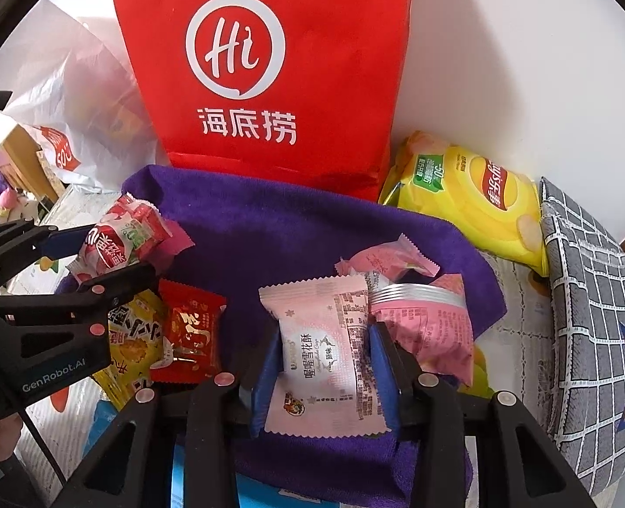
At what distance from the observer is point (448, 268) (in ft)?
0.594

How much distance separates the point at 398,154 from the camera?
24.5cm

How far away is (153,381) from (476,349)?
8.93 inches

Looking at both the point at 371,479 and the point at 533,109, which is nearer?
the point at 371,479

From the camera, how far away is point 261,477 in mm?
106

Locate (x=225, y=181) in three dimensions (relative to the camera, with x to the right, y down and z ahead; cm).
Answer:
(-8.2, -6.7, 23.7)

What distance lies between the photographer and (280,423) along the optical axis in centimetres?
9.4

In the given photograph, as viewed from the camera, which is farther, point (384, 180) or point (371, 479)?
point (384, 180)

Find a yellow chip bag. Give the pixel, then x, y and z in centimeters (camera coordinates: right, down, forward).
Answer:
(469, 198), at (13.8, -5.0, 20.6)

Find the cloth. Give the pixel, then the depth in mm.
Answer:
(255, 233), 235 mm

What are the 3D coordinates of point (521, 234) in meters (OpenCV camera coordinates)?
(0.194, -0.020, 0.196)

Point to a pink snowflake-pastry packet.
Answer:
(321, 356)

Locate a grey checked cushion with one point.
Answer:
(595,321)

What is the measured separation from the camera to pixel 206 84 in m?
0.167

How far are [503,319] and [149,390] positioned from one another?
24.2 cm

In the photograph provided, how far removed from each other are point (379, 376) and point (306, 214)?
0.167m

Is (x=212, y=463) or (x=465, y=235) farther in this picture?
(x=465, y=235)

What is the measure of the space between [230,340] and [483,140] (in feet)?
1.030

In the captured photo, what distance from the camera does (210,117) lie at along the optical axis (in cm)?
19.4

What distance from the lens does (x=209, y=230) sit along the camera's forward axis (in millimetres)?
241

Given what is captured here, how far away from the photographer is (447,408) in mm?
59
